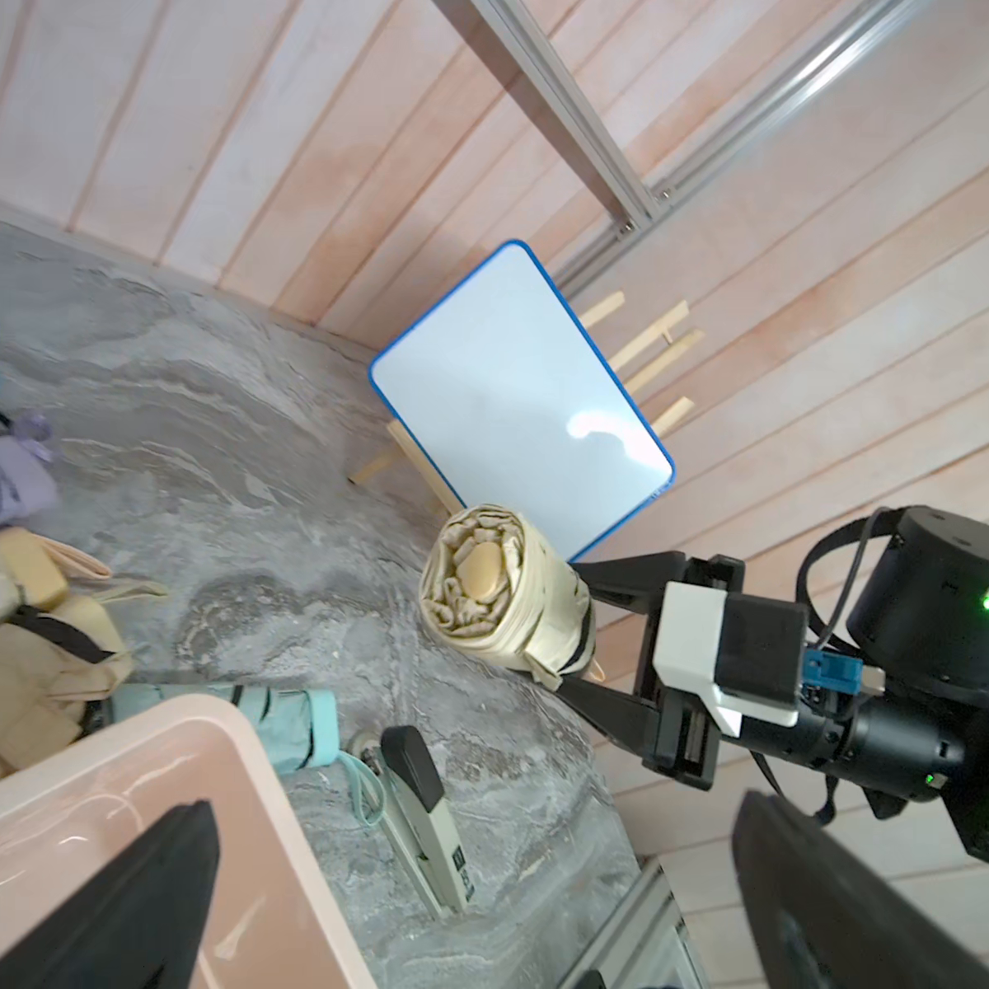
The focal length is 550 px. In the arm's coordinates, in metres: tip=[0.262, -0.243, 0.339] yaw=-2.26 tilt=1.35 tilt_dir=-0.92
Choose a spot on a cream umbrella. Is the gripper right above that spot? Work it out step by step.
Cream umbrella: pixel (488, 584)
Going straight down, the gripper lands: left of the picture
Gap right in the picture ≈ 0.055 m
Gap up in the picture ≈ 0.102 m
Picture right, in the arm's axes = (cos(yaw), sin(yaw)) = (cos(-2.26), sin(-2.26)) = (-0.636, -0.772)
Picture up, in the arm's axes = (-sin(yaw), cos(yaw)) = (0.772, -0.636)
Move = gap right × picture right + gap up × picture up = 0.055 × (-0.636, -0.772) + 0.102 × (0.772, -0.636) = (0.044, -0.107) m
New position = tip + move = (0.262, -0.243) + (0.044, -0.107) = (0.306, -0.350) m
Distance to move = √(0.044² + (-0.107)²) = 0.116 m
Lined up (within 0.02 m)? 0.116 ≥ 0.02, so no
